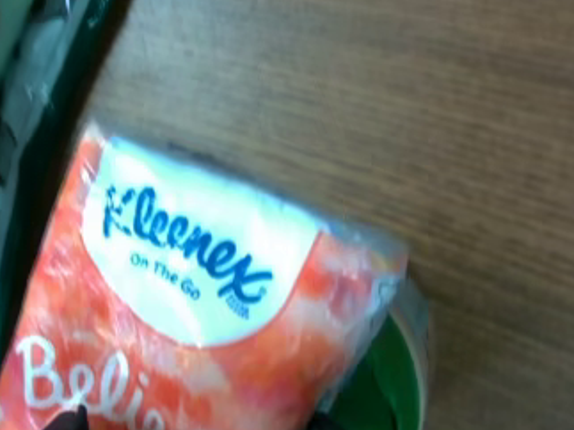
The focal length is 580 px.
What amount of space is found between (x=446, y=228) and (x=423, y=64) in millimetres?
50

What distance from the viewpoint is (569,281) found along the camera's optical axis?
6.87 inches

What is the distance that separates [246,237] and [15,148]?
0.154m

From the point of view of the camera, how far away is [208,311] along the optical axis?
9.0 centimetres

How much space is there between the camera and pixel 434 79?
0.602 ft

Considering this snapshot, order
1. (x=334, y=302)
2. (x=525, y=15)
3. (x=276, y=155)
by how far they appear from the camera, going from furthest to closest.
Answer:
(x=276, y=155)
(x=525, y=15)
(x=334, y=302)

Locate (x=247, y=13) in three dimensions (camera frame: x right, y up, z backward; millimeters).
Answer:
(-14, 69, -200)

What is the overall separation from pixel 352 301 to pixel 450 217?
0.103 m

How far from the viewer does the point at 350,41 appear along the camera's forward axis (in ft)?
0.625

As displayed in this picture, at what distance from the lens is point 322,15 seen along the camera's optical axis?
0.633 feet

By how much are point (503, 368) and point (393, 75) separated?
9.4 cm

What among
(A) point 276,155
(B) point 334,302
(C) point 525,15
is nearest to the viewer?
(B) point 334,302

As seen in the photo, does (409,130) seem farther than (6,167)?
No

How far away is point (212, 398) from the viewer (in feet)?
0.294

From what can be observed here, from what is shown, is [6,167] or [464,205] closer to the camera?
[464,205]

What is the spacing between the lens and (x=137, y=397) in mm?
93

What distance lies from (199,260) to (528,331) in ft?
0.403

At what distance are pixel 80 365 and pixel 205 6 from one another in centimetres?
14.8

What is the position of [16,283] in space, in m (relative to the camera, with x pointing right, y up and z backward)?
(-0.114, -0.029, -0.228)

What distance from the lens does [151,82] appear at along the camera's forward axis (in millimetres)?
211

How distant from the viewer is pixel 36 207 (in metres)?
0.226

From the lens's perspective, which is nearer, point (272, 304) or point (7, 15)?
point (272, 304)

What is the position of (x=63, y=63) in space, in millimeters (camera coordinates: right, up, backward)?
(-83, 57, -205)
